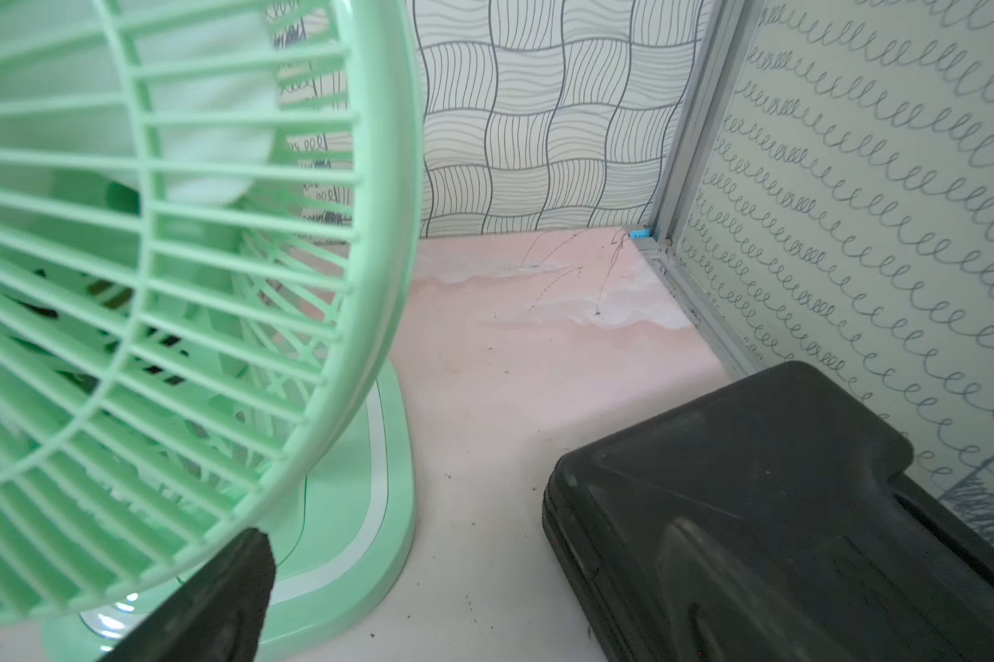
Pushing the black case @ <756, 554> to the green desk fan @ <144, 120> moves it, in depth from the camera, closer
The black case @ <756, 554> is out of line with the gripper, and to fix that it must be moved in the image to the left.
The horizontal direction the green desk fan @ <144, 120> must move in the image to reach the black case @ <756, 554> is right.
